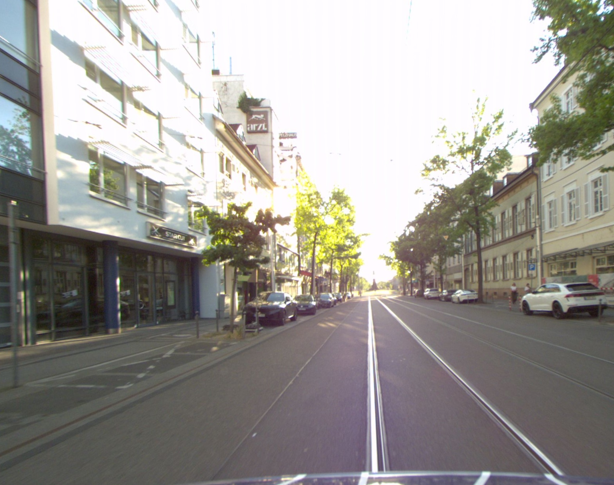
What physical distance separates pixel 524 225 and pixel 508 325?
2008 cm

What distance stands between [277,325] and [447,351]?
1032cm

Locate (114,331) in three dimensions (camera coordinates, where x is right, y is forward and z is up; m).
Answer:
(-7.13, 14.66, -3.49)

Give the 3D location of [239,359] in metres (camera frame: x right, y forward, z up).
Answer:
(-1.70, 9.51, -3.12)

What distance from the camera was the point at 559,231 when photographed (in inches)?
939

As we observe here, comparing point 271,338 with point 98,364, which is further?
point 271,338

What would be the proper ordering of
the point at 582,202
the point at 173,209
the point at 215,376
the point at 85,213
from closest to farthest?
1. the point at 215,376
2. the point at 85,213
3. the point at 173,209
4. the point at 582,202

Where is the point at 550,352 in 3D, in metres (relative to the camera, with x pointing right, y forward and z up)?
(6.09, 7.78, -2.69)

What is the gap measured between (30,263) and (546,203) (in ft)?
99.8

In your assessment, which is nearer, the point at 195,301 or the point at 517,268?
the point at 195,301

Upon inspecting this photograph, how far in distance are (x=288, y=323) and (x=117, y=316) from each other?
317 inches

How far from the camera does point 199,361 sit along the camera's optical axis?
31.4 feet

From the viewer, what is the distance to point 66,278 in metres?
22.7

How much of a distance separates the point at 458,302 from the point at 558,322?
1894 cm

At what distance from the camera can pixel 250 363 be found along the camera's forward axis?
29.2 ft

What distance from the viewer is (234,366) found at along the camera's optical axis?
8.59 meters

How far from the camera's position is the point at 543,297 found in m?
15.7

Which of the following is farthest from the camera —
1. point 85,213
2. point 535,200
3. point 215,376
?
point 535,200

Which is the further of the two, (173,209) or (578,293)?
(173,209)

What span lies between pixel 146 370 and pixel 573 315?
16.0 meters

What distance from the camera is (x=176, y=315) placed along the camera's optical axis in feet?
73.2

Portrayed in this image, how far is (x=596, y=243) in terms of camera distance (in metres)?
19.5

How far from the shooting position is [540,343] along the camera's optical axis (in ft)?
29.2
